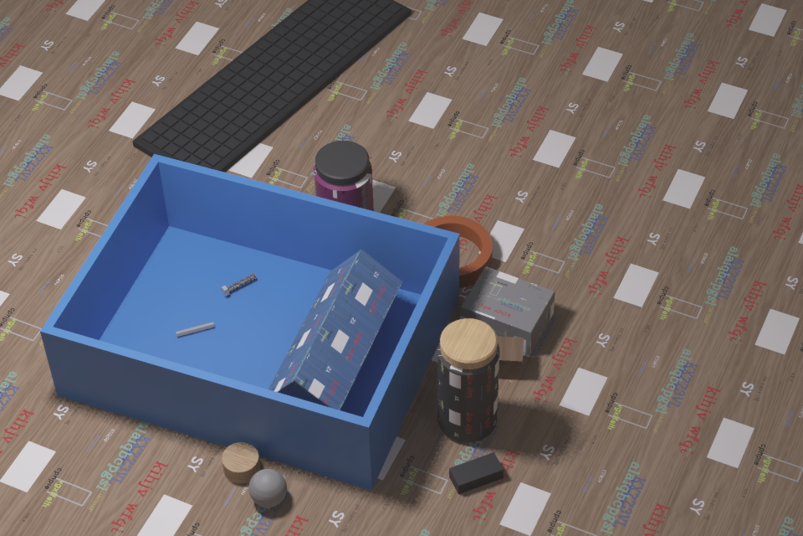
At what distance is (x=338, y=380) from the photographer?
2056mm

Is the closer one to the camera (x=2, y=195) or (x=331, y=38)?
(x=2, y=195)

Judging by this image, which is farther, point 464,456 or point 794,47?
point 794,47

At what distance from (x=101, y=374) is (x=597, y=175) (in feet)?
2.333

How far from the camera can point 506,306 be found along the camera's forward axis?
2159 mm

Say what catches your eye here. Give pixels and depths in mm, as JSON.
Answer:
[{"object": "box", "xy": [510, 306], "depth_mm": 2159}]

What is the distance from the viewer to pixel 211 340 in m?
2.186

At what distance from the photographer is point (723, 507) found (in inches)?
79.47

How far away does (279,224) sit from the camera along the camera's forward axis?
7.304ft

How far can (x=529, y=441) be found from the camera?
2.082 m

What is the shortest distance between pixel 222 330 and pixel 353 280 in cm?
18.7

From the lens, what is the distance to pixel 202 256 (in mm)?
2275

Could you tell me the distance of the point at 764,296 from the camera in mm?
2220

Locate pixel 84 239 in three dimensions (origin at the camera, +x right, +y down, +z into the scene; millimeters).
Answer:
(-405, -36, 2302)

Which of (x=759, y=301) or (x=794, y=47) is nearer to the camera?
(x=759, y=301)

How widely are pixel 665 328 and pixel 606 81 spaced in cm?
44.0

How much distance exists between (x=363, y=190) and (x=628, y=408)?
422 millimetres

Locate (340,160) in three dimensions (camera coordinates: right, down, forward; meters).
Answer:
(-0.075, -0.132, 2.219)
